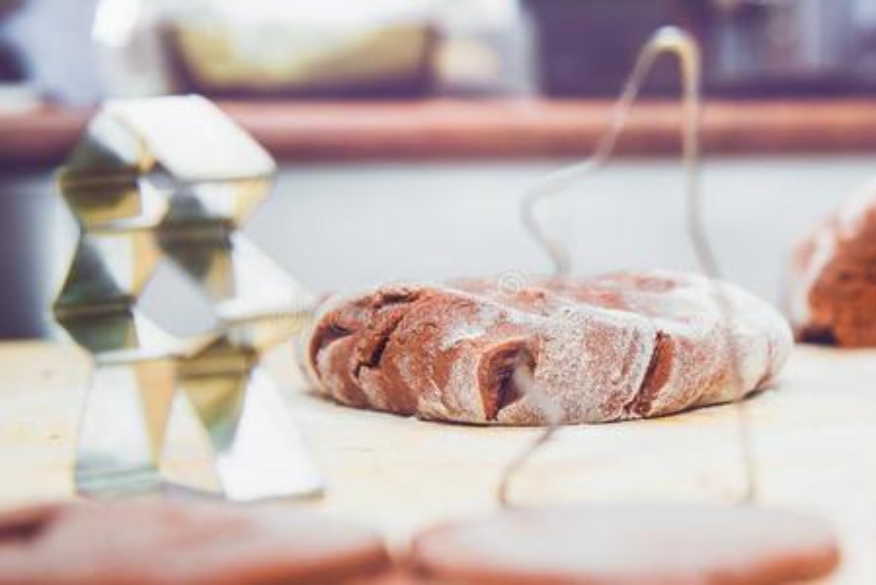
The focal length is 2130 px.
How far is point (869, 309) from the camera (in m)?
0.609
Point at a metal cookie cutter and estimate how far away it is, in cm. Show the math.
Location: (248, 295)
Edges: (147, 100), (229, 498)
Apparent size = sqrt((229 - 147)^2 + (498 - 100)^2) = 406 px
Actual size: about 7.4 cm
Depth = focal length * actual size / apparent size = 2130 * 7.4 / 406 = 38.8 cm
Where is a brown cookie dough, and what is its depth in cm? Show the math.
Location: (547, 338)
Edges: (309, 353), (789, 342)
Apparent size = sqrt((789 - 309)^2 + (353 - 342)^2) = 480 px
Actual size: about 10.3 cm
Depth = focal length * actual size / apparent size = 2130 * 10.3 / 480 = 45.7 cm
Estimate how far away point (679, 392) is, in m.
0.460
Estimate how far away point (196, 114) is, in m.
0.383
